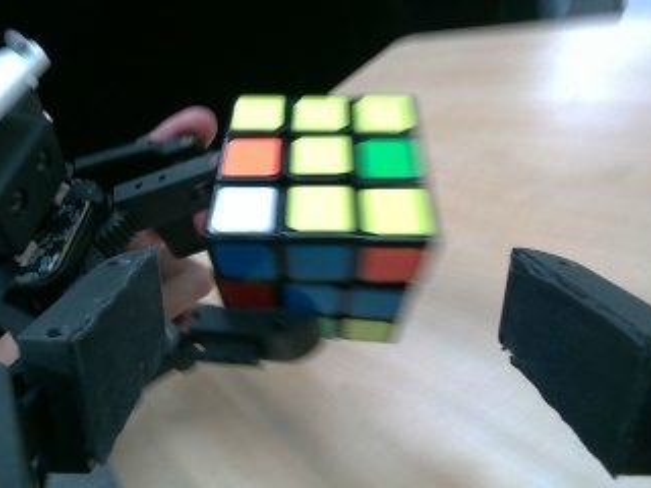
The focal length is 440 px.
In three-dimensional space, how far apart are the spot at (243, 159) and the spot at (13, 212)?
[A] 11mm [B] 40mm [C] 21mm [D] 74mm
Answer: D
Estimate depth: the spot at (243, 159).
[A] 128mm [B] 211mm
Answer: A
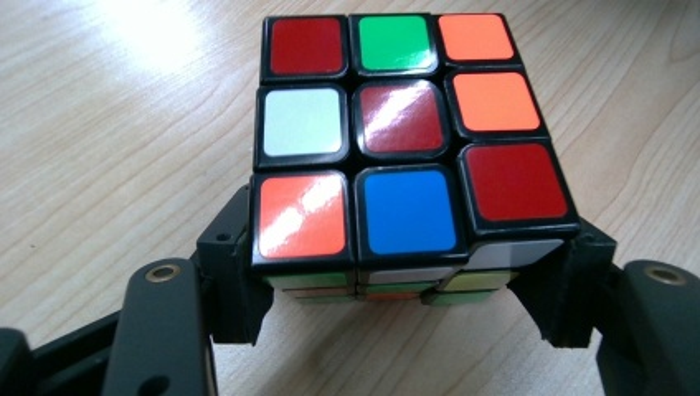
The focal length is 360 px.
In three-dimensional space, how far apart are the spot at (60, 114) and the spot at (137, 264)?
[A] 20mm [B] 79mm [C] 40mm [D] 156mm
Answer: B
Estimate depth: the spot at (578, 155).
[A] 72mm [B] 131mm [C] 39mm
Answer: B
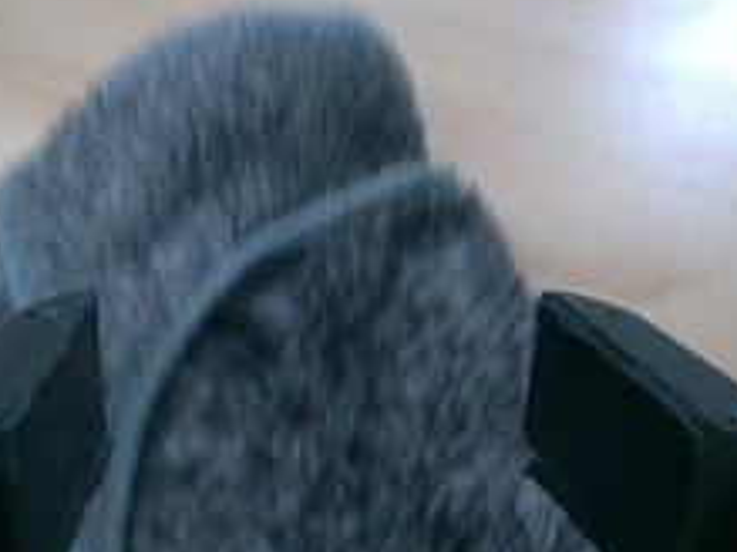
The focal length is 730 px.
In three-dimensional space, how far apart are the spot at (277, 466) and the spot at (18, 546)?
[A] 123mm [B] 60mm
Answer: B
Estimate depth: the spot at (476, 95).
[A] 86mm [B] 135mm [C] 335mm [D] 213mm
Answer: D
